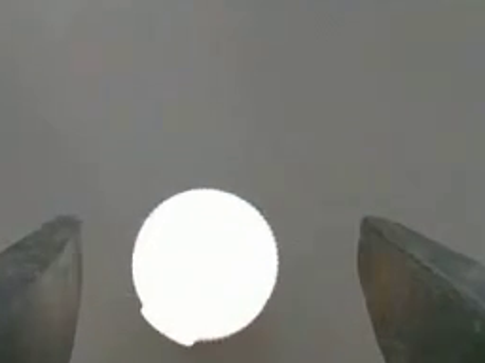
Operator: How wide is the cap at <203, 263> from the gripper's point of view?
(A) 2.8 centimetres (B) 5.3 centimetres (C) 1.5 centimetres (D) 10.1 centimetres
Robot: (A) 2.8 centimetres
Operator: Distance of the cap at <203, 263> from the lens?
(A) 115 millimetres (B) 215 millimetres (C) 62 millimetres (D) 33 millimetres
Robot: (A) 115 millimetres
